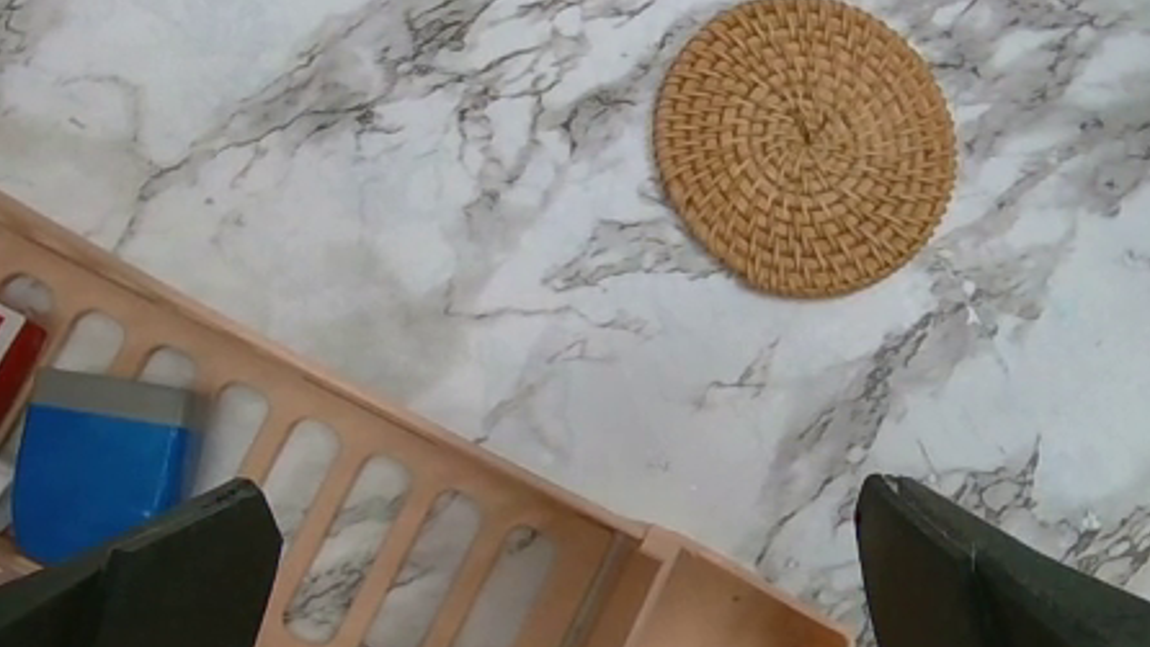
open gripper how much for the woven coaster at 800,117?
[A] 9.6 centimeters [B] 46.0 centimeters [C] 21.1 centimeters [D] 4.4 centimeters
[A] 9.6 centimeters

How far is the woven coaster at 800,117 from me, looking through this camera?
[A] 65.9 centimeters [B] 32.2 centimeters [C] 15.7 centimeters [D] 135.0 centimeters
[B] 32.2 centimeters

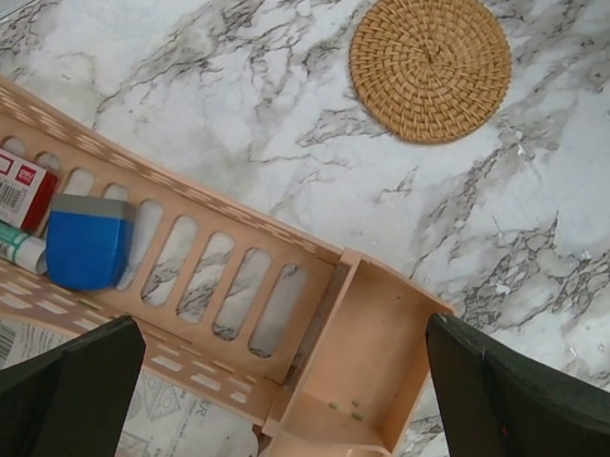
How far is the peach organizer at 329,402 from me, looking through this camera?
[A] 3.6 centimeters [B] 7.2 centimeters [C] 14.6 centimeters [D] 29.5 centimeters
[D] 29.5 centimeters

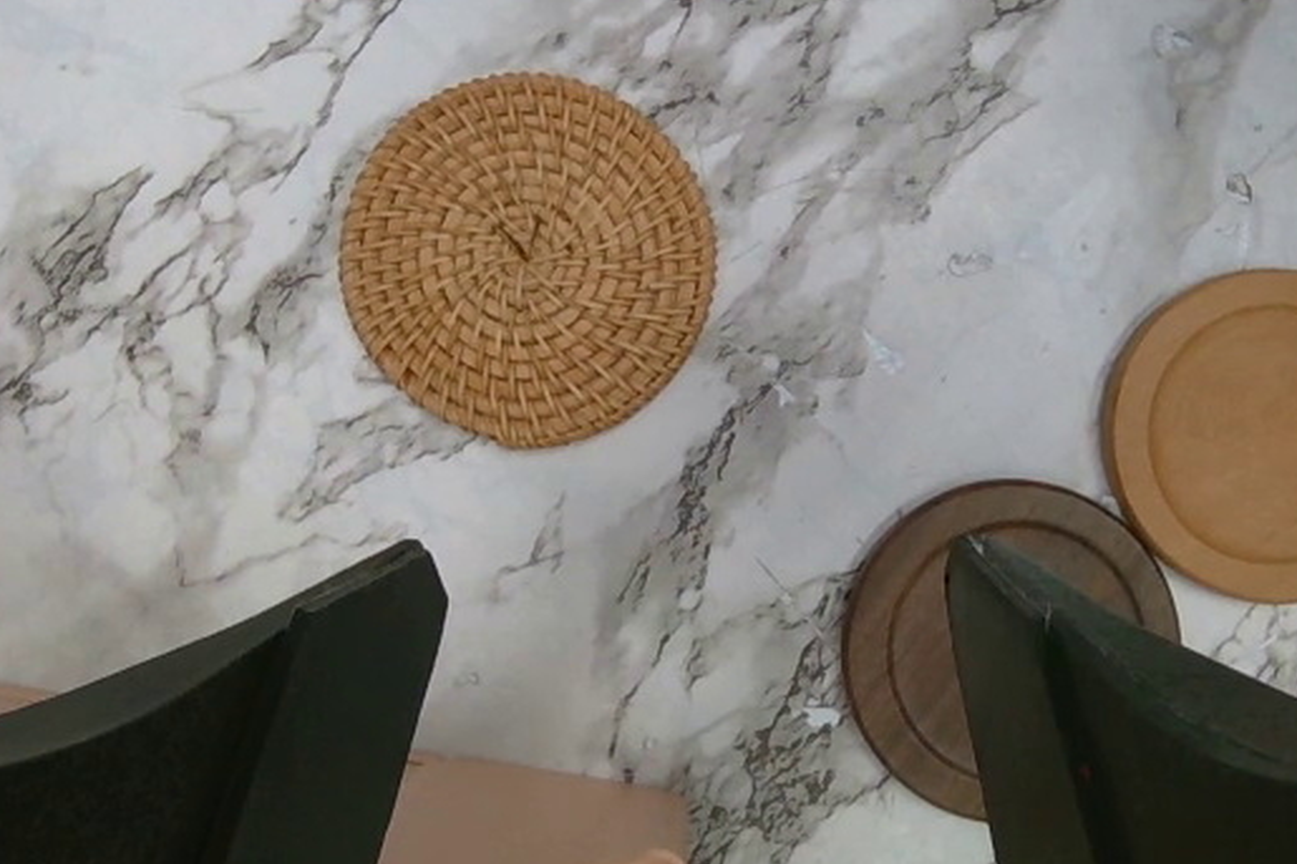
How far is the woven coaster at 525,260 from me, looking through this camera?
[A] 26.0 centimeters [B] 17.0 centimeters
[A] 26.0 centimeters

